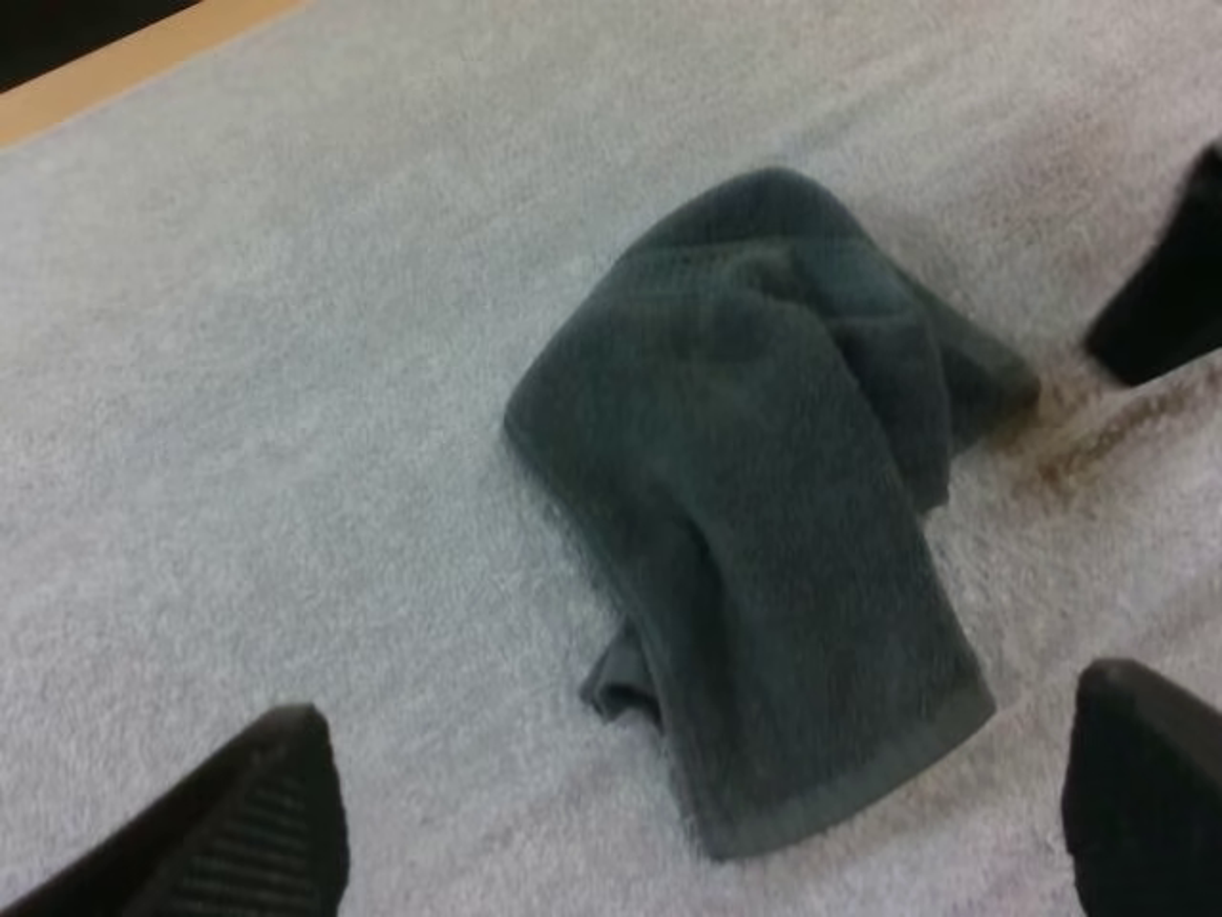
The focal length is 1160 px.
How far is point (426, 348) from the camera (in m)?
0.481
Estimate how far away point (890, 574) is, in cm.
37.2
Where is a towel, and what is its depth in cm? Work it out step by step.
Pixel: (745, 419)
Endpoints: (611, 268), (964, 739)
Size in pixels = √((964 − 611)² + (739 − 268)²) = 589 px
Actual size ≈ 21.4 cm
Distance = focal length × actual size ÷ size in pixels = 1160 × 21.4 ÷ 589 = 42.1 cm
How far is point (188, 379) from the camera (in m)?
0.486
